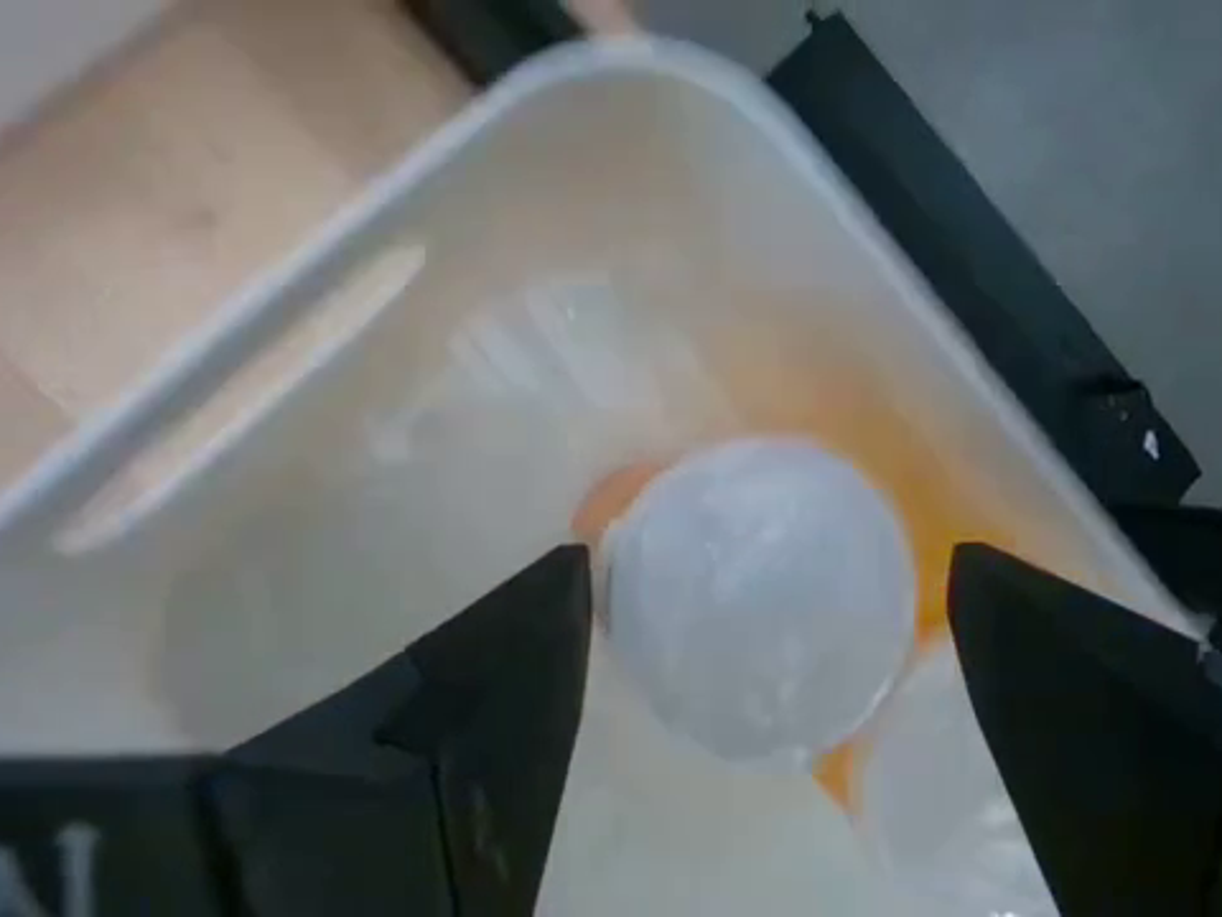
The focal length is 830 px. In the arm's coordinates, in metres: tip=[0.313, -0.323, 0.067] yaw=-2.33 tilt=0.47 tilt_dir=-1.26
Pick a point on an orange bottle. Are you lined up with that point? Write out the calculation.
Orange bottle: at (762, 597)
Where the gripper would land: (767, 601)
Gap right in the image ≈ -0.004 m
Gap up in the image ≈ 0.002 m
Image right, in the arm's axes = (cos(yaw), sin(yaw)) = (cos(-2.33), sin(-2.33)) = (-0.688, -0.725)
Image up, in the arm's axes = (-sin(yaw), cos(yaw)) = (0.725, -0.688)
Move = gap right * image right + gap up * image up = -0.004 * (-0.688, -0.725) + 0.002 * (0.725, -0.688) = (0.004, 0.002) m
New position = tip + move = (0.313, -0.323) + (0.004, 0.002) = (0.317, -0.321) m
Distance to move = sqrt(0.004^2 + 0.002^2) = 0.004 m
Lined up (within 0.02 m)? 0.004 < 0.02, so yes
